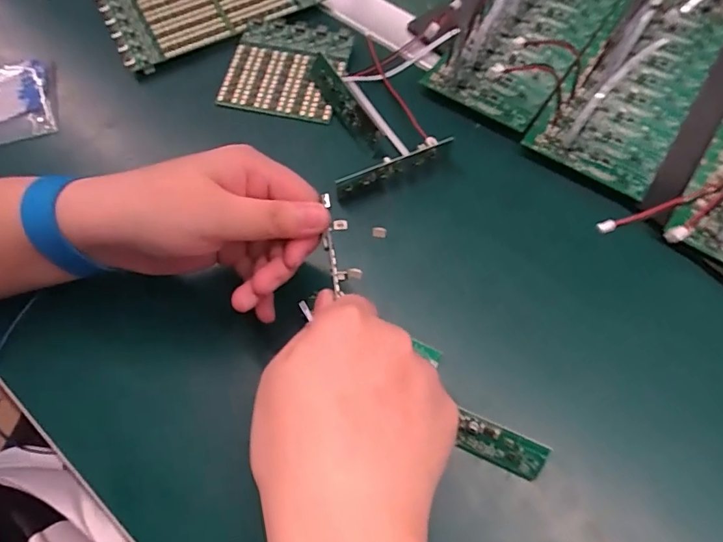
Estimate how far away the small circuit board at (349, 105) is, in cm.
36.0
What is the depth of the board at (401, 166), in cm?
33.0
